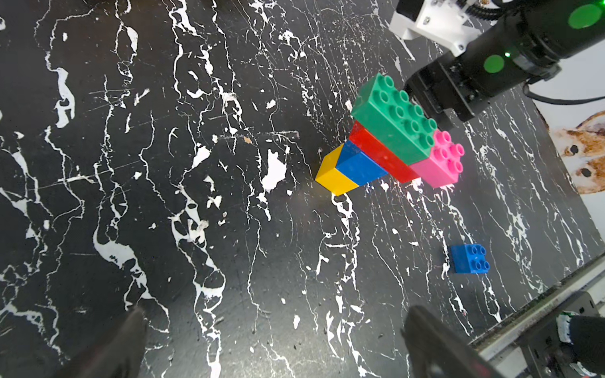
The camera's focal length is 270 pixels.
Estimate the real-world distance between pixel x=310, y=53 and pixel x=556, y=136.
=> roughly 62.1 centimeters
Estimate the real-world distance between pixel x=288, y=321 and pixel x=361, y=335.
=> roughly 7.9 centimeters
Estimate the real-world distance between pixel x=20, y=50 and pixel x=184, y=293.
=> roughly 22.8 centimeters
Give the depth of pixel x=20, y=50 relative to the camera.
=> Close to 19.0 centimeters.
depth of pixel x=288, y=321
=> Somewhere near 24.1 centimeters.
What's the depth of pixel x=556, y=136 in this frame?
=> Roughly 63.6 centimeters.
